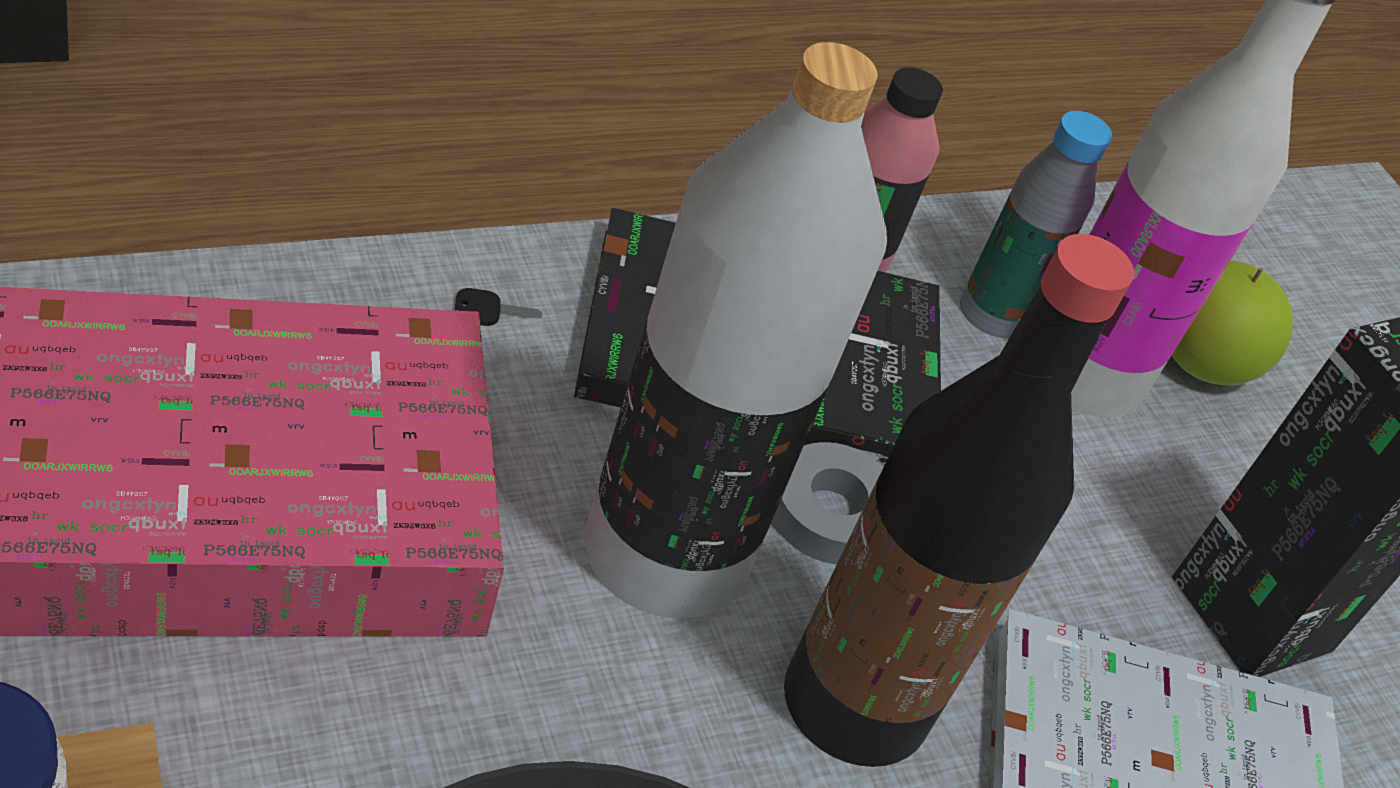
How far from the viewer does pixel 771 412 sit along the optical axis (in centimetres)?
75.1

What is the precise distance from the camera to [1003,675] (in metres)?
0.871

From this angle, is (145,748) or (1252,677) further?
(1252,677)

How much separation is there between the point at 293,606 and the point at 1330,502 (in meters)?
0.500

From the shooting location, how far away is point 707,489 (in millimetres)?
787

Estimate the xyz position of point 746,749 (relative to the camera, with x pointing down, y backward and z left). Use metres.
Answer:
(0.169, -0.818, -0.022)

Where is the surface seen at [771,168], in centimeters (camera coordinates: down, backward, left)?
(-9.0, -68.3, -2.8)

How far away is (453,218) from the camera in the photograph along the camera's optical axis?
2.008 m

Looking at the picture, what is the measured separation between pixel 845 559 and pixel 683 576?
0.319 ft

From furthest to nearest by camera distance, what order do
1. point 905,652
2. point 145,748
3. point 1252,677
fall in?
point 1252,677 → point 905,652 → point 145,748

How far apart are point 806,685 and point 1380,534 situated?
288mm

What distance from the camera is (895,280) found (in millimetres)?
1044

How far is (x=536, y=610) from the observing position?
84.4 centimetres

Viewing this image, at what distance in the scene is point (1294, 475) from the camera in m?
0.863

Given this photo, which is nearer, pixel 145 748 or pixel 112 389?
pixel 145 748

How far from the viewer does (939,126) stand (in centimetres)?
235.7

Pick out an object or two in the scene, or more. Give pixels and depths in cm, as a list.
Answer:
- bottle [953,525]: 69.9 cm

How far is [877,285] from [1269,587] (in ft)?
0.951
